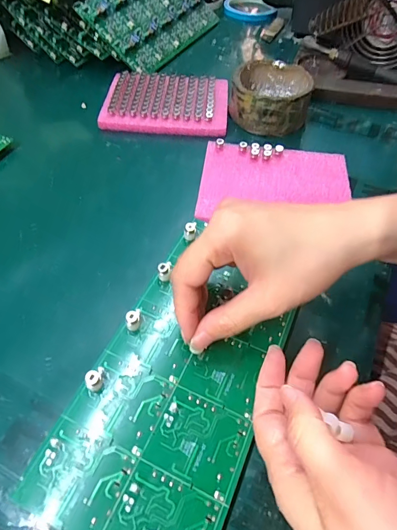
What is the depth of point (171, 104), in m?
0.413
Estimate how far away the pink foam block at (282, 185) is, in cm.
35.0
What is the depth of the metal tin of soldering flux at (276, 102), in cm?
40.8
